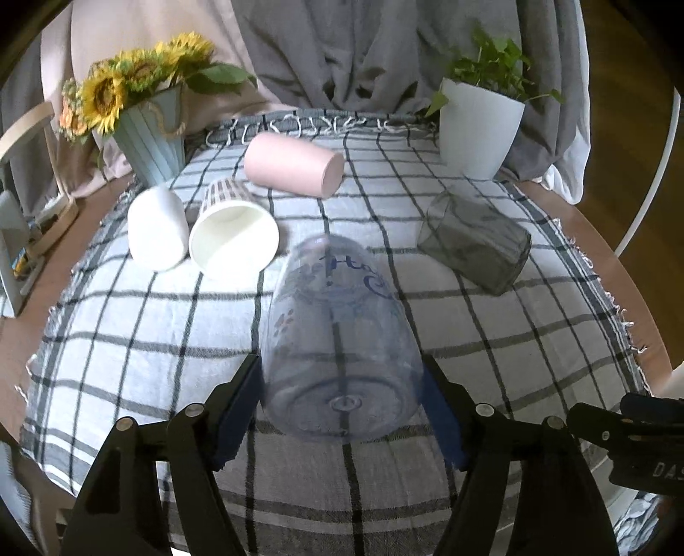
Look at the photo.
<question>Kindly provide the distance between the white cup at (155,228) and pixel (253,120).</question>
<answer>Around 0.370 m</answer>
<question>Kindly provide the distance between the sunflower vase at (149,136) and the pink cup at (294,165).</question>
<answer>Around 0.275 m</answer>
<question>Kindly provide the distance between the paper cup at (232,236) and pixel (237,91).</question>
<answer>Around 0.382 m</answer>
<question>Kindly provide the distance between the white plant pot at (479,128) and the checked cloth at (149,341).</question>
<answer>Around 0.474 m</answer>
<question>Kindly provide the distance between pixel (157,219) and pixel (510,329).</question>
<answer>Around 0.324 m</answer>
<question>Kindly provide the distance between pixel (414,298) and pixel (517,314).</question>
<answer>Around 0.099 m</answer>
